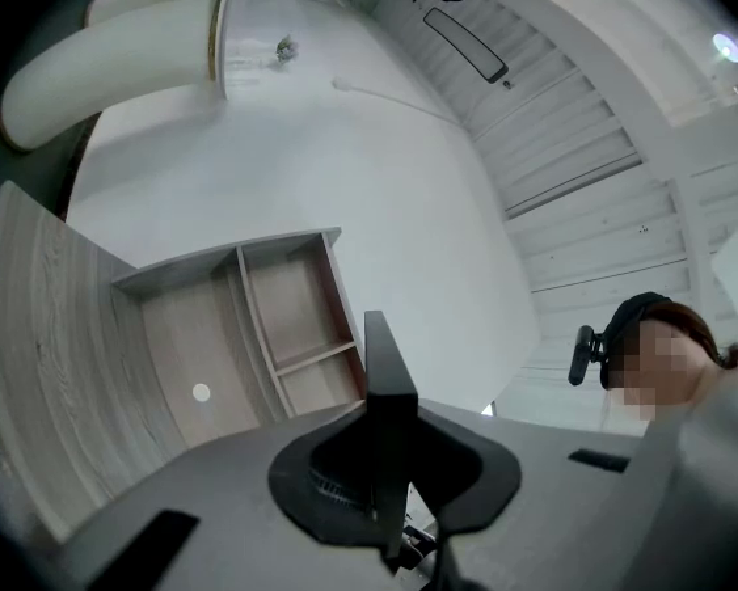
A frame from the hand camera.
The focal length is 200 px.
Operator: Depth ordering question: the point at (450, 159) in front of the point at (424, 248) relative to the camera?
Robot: no
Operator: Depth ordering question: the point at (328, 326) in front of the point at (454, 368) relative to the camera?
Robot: yes
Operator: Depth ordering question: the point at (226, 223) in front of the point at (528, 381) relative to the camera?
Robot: yes
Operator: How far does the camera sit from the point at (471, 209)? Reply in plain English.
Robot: The estimated depth of the point at (471, 209) from the camera is 1084 mm.
